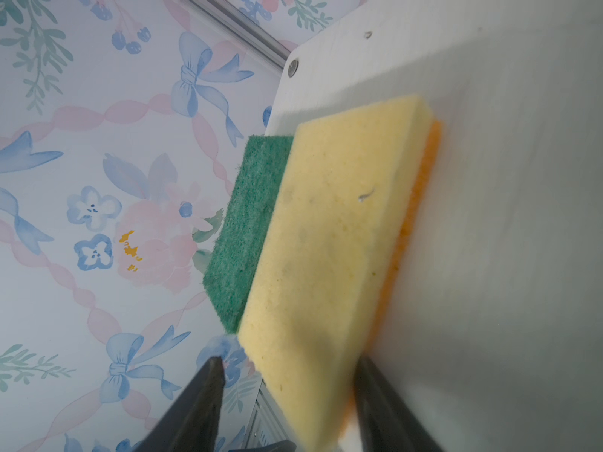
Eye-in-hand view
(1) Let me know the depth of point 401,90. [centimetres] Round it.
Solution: 11 cm
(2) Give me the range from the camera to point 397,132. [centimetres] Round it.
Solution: 9 cm
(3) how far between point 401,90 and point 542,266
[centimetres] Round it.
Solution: 8 cm
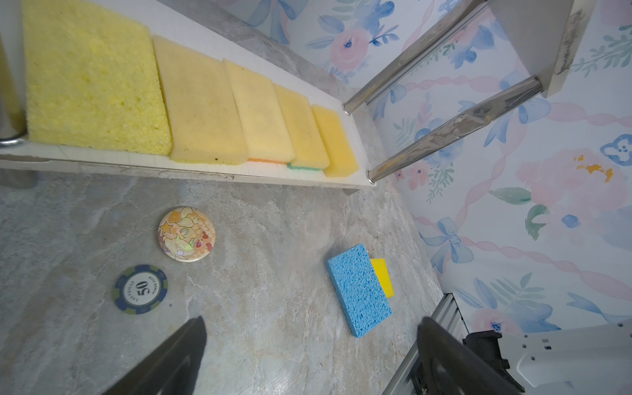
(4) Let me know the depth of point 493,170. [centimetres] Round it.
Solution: 65 cm
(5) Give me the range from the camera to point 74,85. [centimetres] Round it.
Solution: 15 cm
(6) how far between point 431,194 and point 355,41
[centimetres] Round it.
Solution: 51 cm
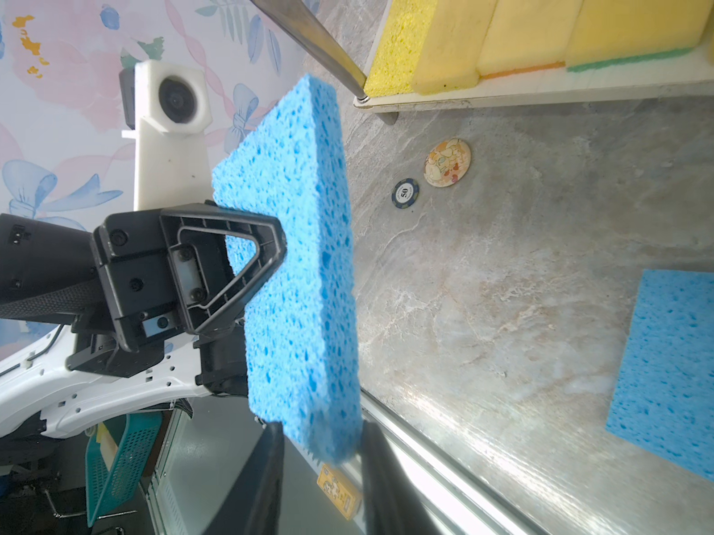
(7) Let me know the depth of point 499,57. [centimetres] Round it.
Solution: 29 cm
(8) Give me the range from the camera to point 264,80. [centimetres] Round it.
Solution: 66 cm
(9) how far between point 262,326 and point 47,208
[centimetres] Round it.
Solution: 57 cm
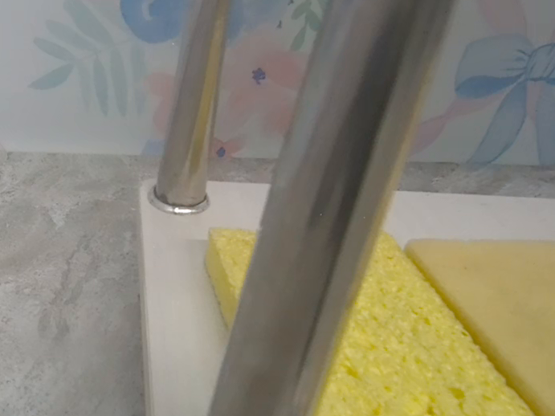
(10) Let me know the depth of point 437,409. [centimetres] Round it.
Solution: 18 cm
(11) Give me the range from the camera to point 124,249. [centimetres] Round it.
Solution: 35 cm
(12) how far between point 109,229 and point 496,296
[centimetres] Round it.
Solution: 23 cm
